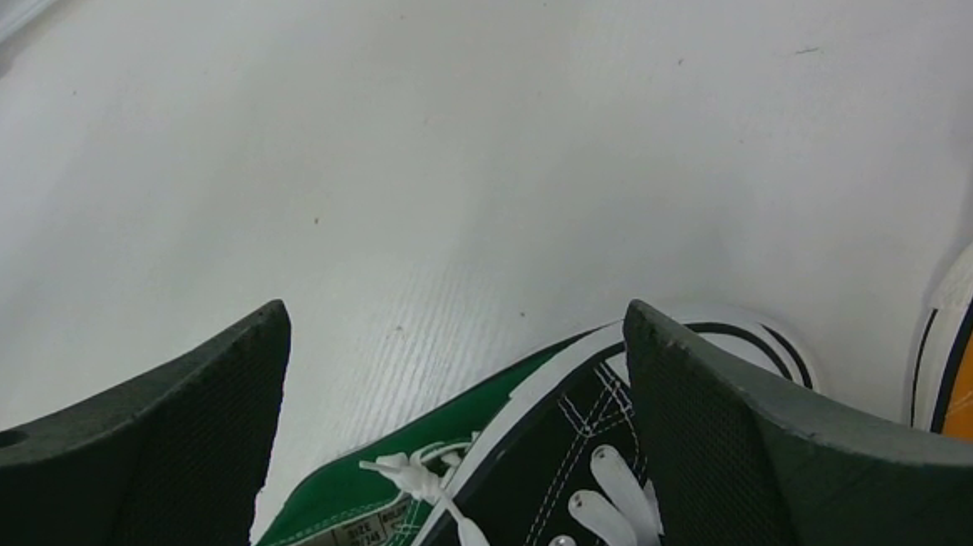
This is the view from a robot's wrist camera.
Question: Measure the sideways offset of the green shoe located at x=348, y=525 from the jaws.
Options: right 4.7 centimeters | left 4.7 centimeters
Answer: left 4.7 centimeters

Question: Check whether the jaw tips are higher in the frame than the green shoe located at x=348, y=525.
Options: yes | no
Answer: yes

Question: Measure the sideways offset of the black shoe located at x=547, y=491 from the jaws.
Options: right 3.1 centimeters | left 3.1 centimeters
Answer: right 3.1 centimeters

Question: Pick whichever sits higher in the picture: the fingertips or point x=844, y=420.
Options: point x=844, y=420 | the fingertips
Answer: the fingertips

